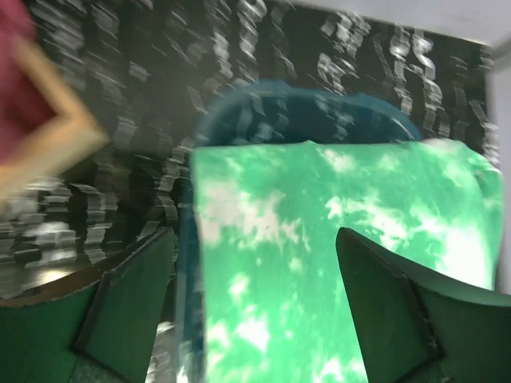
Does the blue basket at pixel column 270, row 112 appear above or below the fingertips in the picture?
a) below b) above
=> b
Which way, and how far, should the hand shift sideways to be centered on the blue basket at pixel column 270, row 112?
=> Right 1.7 centimeters.
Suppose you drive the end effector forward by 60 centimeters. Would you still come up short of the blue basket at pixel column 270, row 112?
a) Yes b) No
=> b
